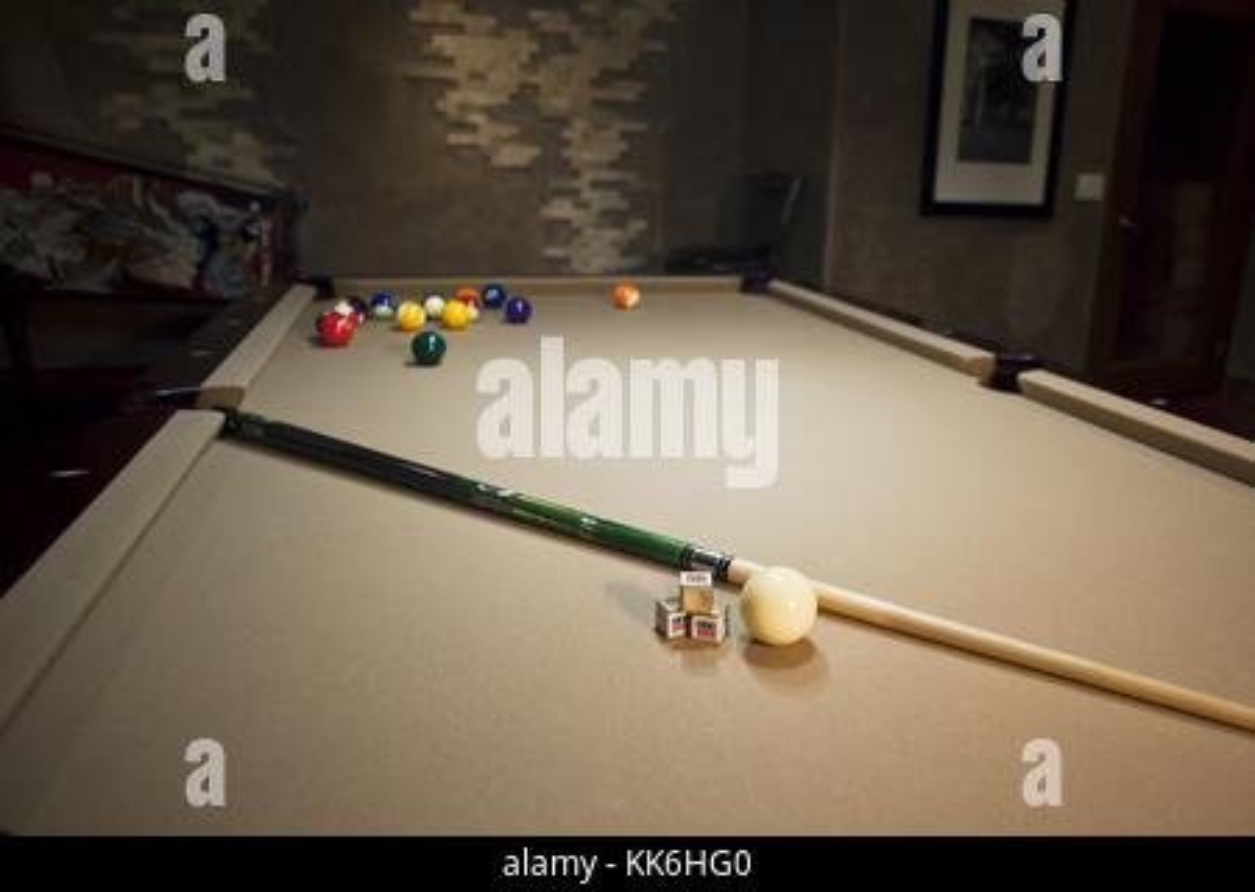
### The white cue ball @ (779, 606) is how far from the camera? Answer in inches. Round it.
~38 inches

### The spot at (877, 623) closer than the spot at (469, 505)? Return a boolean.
true

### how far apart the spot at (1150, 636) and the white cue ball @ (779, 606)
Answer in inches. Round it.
~11 inches

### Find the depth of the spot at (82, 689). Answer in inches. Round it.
~35 inches

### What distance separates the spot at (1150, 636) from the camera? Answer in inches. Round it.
~38 inches

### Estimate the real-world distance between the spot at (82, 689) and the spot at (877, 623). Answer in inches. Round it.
~23 inches

